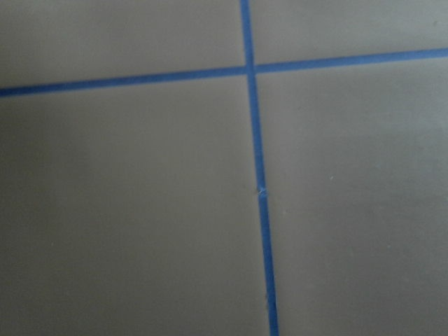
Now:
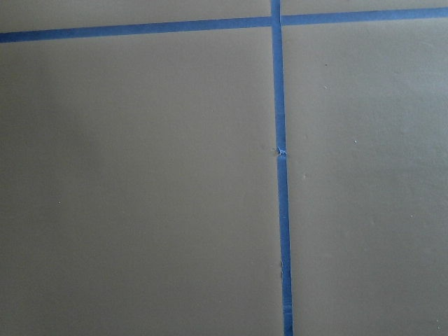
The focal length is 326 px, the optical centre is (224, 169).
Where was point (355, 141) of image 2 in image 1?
[330, 178]
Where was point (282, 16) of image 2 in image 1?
[256, 65]
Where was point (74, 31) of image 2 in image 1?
[63, 85]
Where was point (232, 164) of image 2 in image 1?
[216, 203]
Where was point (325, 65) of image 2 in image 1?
[299, 108]
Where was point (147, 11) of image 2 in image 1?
[130, 65]
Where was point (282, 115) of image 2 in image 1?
[261, 156]
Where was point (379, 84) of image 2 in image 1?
[350, 123]
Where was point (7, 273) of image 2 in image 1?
[5, 316]
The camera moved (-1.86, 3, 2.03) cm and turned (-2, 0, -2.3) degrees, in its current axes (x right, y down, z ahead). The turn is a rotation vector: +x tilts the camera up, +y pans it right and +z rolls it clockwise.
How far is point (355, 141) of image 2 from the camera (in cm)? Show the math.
Match in image 1: (330, 178)
Lens distortion: small
Corrected for the turn = (330, 178) rotated by (2, 0, 2.3) degrees = (330, 171)
Shift in y = 171 - 141 = 30 px
Pixels from centre = 171 - 169 = 2 px
Depth = (focal length * move down - pixels from centre * move ahead) / shift = (326 * 3 - 2 * 2.03) / 30 = (978 - 4.06) / 30 = 973.94 / 30 = 32.5 cm
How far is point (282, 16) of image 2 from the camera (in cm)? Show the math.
Match in image 1: (256, 65)
Lens distortion: small
Corrected for the turn = (256, 65) rotated by (2, 0, 2.3) degrees = (261, 54)
Shift in y = 54 - 16 = 38 px
Pixels from centre = 54 - 169 = -115 px
Depth = (focal length * move down - pixels from centre * move ahead) / shift = (326 * 3 - (-115) * 2.03) / 38 = (978 - (-233.45)) / 38 = 1211.45 / 38 = 31.9 cm
